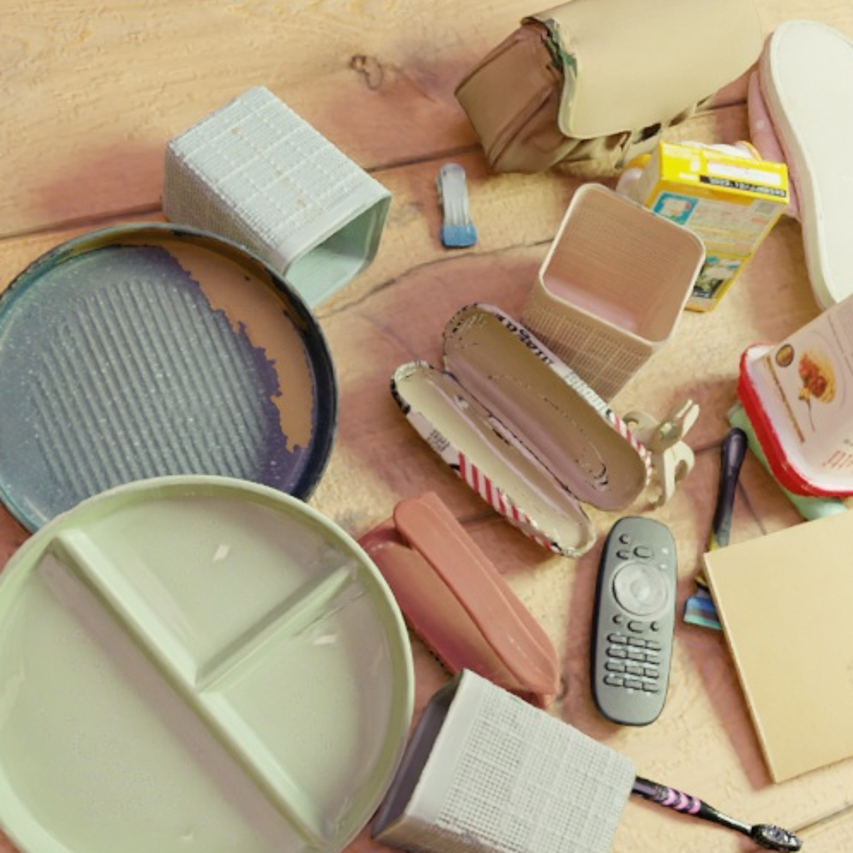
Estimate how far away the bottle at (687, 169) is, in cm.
109.5
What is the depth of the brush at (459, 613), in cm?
91.6
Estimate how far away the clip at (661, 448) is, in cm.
99.8
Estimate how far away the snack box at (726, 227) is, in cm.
103.0
